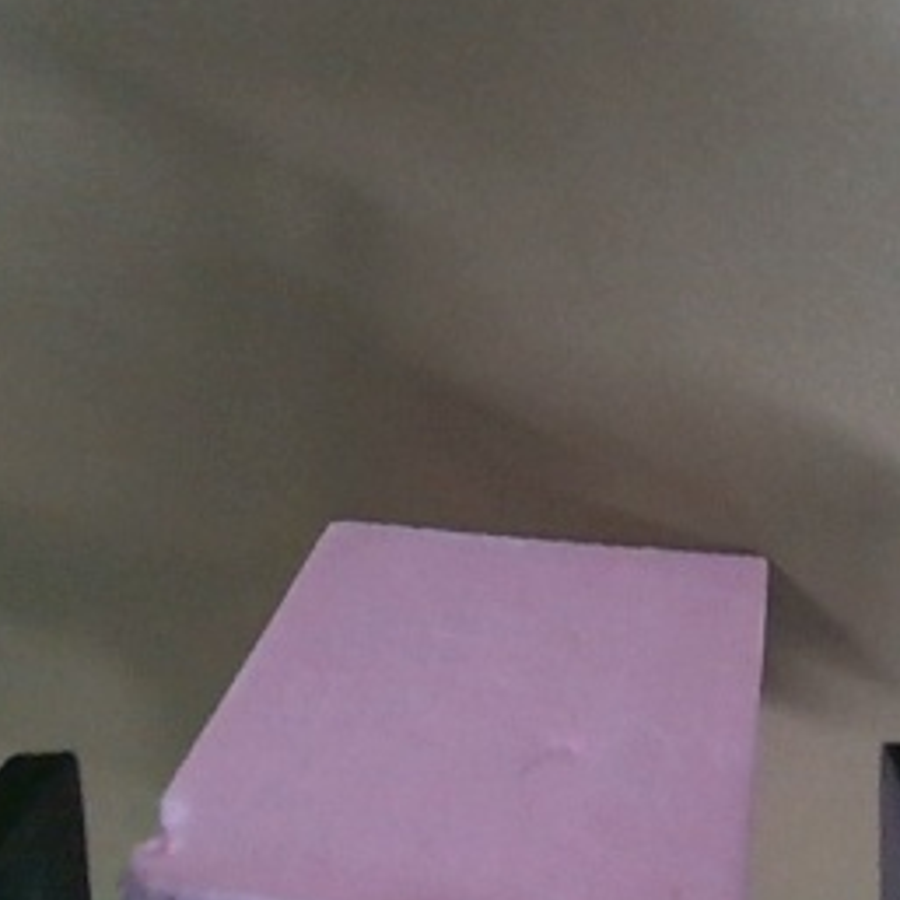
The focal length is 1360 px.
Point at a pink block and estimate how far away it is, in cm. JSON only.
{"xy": [439, 877], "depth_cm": 12.2}
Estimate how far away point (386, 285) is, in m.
0.167
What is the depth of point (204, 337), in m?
0.174
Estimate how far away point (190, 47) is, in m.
0.160
